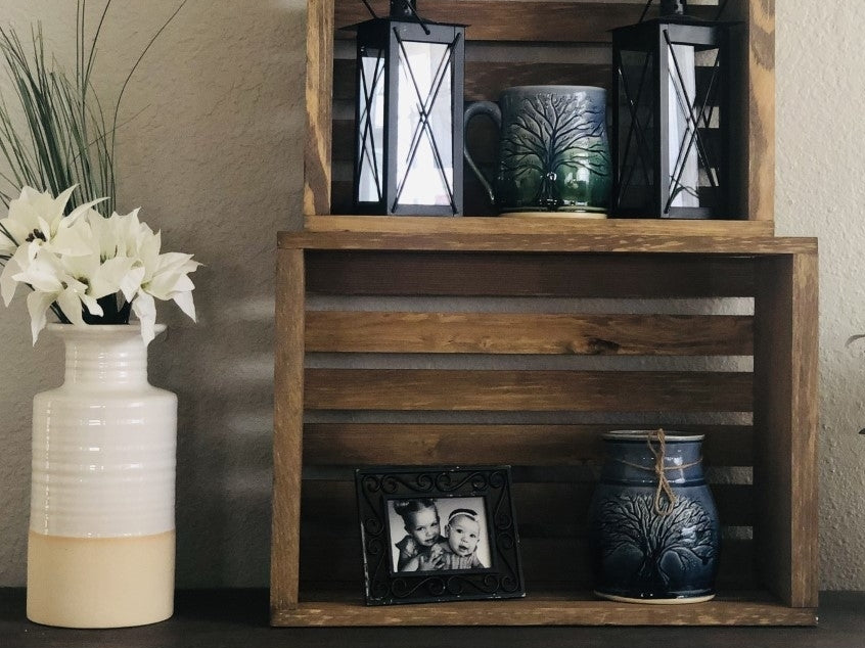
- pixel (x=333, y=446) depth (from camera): 1.571m
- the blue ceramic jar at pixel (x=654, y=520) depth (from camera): 1.454m
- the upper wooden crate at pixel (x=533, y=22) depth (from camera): 1.607m
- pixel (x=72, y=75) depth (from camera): 1.605m
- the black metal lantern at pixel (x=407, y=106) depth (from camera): 1.481m
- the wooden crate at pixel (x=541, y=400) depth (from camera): 1.587m
